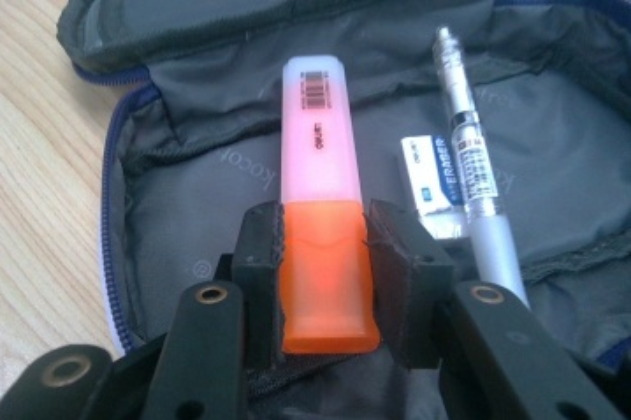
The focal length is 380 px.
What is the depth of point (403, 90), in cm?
16.8
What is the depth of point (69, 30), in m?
0.166
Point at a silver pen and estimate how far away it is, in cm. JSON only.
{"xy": [493, 241], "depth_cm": 11.8}
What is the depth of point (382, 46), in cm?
16.9
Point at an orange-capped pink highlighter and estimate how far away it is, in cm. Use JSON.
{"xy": [324, 273], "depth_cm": 9.2}
